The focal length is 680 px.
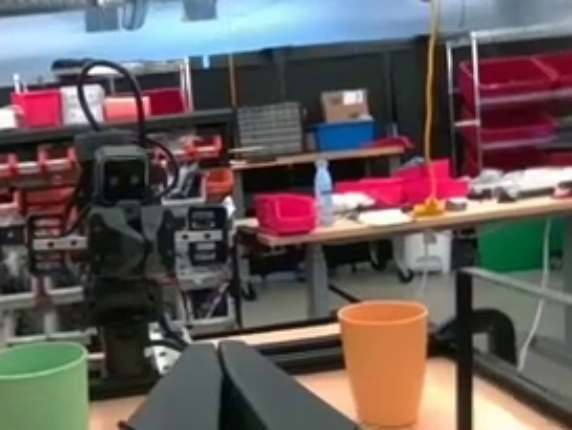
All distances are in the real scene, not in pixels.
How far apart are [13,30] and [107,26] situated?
2.415ft

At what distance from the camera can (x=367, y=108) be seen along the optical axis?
16.089 ft

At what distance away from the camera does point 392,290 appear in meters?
4.683

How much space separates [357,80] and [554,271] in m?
1.787

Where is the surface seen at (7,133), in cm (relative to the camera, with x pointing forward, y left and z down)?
(218.8, 94.5, -28.3)

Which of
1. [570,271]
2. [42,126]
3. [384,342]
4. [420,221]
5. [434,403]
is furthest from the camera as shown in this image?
[570,271]

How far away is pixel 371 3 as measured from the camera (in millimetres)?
5427

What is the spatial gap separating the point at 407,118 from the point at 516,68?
758mm

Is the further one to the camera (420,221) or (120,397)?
(420,221)

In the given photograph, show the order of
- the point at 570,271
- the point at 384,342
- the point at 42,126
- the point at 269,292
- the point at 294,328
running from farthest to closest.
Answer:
the point at 269,292 > the point at 570,271 > the point at 42,126 > the point at 294,328 > the point at 384,342

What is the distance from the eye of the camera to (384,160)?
481.8 centimetres

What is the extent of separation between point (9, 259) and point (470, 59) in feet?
12.304

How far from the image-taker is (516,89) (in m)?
5.014

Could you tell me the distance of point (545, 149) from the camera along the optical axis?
5043 millimetres

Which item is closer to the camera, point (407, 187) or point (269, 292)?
point (407, 187)

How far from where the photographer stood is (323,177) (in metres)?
2.666

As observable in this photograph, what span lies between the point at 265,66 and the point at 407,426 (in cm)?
444.7

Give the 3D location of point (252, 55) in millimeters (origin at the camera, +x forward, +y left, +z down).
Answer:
(4878, 258, -1116)

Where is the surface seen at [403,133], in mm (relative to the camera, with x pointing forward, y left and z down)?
(5031, -780, -563)

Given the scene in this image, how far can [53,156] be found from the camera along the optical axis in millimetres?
2223

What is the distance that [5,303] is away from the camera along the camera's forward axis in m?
2.208

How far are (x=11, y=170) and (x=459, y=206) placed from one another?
166.5cm
